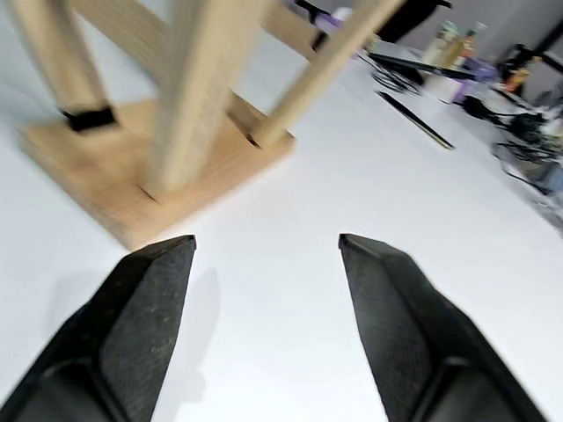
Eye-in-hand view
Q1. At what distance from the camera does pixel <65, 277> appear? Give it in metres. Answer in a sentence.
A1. I'd estimate 0.146 m.

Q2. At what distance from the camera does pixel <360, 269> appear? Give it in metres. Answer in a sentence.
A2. I'd estimate 0.083 m.

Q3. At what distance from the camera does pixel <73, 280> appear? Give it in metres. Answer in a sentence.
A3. I'd estimate 0.147 m.

